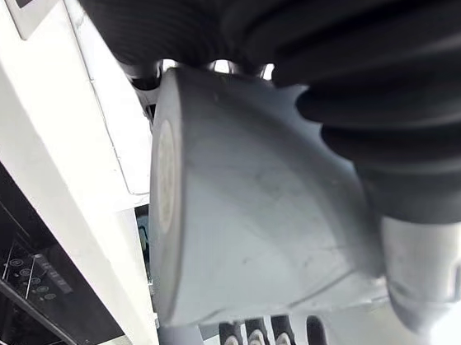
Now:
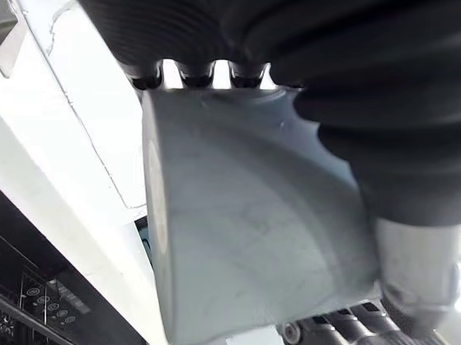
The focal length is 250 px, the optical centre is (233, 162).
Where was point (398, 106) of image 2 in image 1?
on the gripper
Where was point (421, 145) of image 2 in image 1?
on the gripper
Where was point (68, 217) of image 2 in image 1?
[64, 194]
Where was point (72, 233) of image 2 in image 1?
[65, 211]
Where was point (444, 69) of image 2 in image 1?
on the gripper
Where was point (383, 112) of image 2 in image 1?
on the gripper
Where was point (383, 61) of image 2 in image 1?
on the gripper
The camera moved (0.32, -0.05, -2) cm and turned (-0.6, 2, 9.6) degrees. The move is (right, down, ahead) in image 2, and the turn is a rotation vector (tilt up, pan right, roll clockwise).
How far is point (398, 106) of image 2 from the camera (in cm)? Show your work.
Same point in image 1: it moves with the camera, so can't triangulate
Depth ≈ 5.0 cm
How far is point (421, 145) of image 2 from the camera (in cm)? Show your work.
Same point in image 1: it moves with the camera, so can't triangulate
Depth ≈ 5.2 cm
